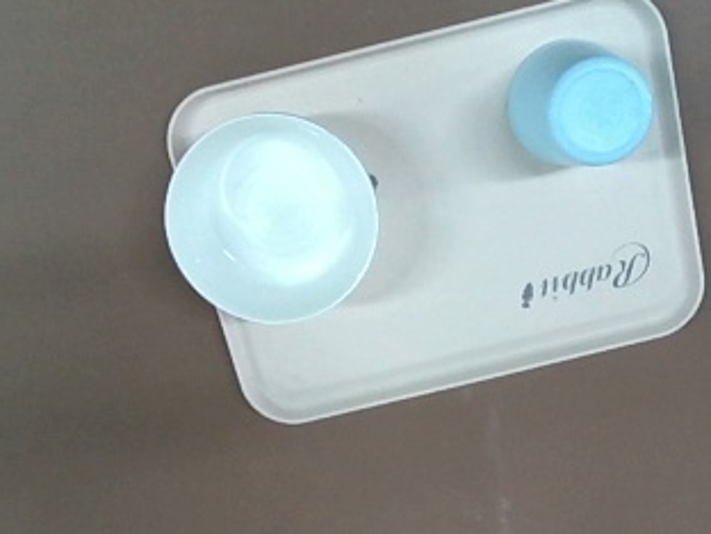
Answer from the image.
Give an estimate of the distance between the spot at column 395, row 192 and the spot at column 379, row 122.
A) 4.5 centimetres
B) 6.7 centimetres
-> A) 4.5 centimetres
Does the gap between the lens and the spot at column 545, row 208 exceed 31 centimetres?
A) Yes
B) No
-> A) Yes
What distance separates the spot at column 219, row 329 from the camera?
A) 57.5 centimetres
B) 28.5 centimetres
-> A) 57.5 centimetres
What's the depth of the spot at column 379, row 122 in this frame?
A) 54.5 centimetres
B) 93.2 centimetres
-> A) 54.5 centimetres
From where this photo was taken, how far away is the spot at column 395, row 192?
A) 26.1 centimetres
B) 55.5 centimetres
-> B) 55.5 centimetres
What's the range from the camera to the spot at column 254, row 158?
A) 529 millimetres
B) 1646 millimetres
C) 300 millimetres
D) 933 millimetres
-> A) 529 millimetres
